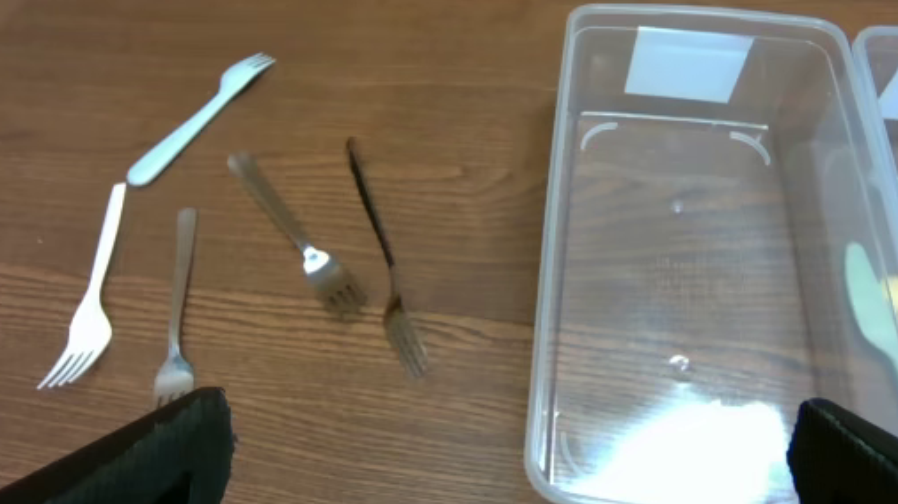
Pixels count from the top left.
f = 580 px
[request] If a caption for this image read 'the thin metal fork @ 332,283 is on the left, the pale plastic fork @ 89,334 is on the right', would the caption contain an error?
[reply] yes
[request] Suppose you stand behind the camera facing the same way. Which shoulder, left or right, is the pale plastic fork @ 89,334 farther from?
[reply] right
